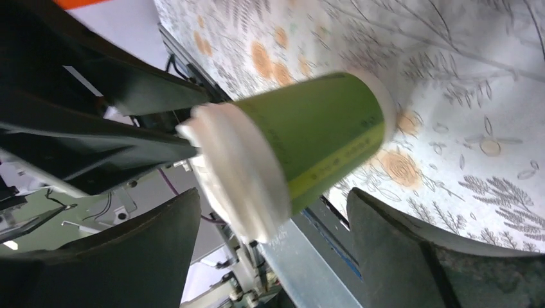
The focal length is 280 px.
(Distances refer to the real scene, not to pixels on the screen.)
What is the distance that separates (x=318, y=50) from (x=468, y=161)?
0.130 meters

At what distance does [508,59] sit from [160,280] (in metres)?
0.163

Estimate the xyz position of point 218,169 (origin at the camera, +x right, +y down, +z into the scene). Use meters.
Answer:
(-0.026, 0.006, 0.129)

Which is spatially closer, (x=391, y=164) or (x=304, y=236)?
(x=391, y=164)

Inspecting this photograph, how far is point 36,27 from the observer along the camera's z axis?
0.158 meters

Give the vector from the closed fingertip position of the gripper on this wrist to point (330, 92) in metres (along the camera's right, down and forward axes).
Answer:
(0.032, -0.055, 0.010)

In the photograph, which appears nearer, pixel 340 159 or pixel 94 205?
pixel 340 159

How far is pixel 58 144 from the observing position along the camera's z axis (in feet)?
0.525

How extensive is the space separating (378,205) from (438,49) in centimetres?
8.9

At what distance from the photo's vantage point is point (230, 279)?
1047mm

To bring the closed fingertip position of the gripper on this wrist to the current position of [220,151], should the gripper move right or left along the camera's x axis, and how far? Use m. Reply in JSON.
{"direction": "left", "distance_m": 0.025}

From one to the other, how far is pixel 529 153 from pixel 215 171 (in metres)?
0.143

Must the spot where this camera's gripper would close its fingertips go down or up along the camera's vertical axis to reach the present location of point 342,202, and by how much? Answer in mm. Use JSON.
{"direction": "down", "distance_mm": 29}

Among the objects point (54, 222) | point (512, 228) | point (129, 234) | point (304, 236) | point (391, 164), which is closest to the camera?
point (129, 234)

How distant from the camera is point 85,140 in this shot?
0.158 m

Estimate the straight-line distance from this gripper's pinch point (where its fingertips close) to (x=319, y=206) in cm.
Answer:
20.7

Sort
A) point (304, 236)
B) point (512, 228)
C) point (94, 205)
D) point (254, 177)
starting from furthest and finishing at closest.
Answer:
1. point (94, 205)
2. point (304, 236)
3. point (512, 228)
4. point (254, 177)

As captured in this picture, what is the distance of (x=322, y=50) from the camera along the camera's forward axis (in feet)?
0.695

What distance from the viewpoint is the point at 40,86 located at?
165mm

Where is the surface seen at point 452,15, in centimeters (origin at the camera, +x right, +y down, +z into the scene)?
(8.1, -6.5, 12.6)

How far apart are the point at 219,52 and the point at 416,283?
15.69 inches

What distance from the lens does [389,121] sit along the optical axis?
17.3cm

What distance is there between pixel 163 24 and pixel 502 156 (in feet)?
2.282

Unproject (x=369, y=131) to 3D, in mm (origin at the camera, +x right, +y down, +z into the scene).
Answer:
(55, -15, 162)

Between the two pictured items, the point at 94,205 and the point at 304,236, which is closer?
the point at 304,236

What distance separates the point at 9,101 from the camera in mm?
128

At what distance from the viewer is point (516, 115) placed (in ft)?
0.400
